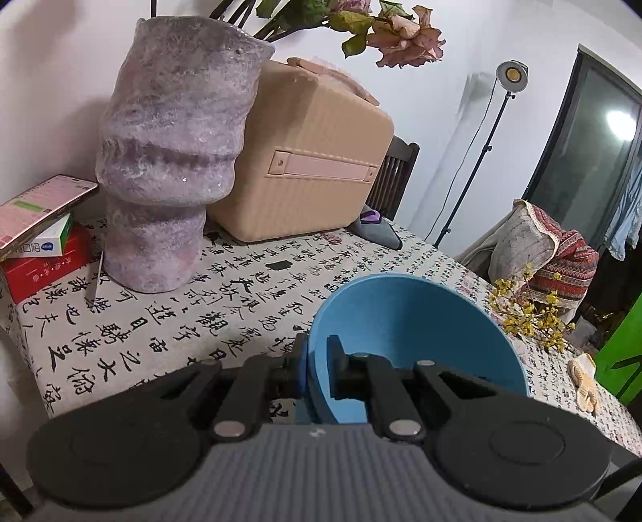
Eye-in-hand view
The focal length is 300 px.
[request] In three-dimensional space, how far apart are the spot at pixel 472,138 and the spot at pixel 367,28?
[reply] They're about 173.0 centimetres apart.
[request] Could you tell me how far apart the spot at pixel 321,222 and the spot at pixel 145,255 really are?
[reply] About 31.8 centimetres apart.
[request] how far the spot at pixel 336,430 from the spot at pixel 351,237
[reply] Just about 54.2 centimetres.
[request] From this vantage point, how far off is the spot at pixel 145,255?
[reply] I'd say 24.4 centimetres.
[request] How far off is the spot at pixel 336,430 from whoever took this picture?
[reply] The camera is 6.1 centimetres from the spot at pixel 336,430.
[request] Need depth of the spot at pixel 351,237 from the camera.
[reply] Looks like 59.1 centimetres.
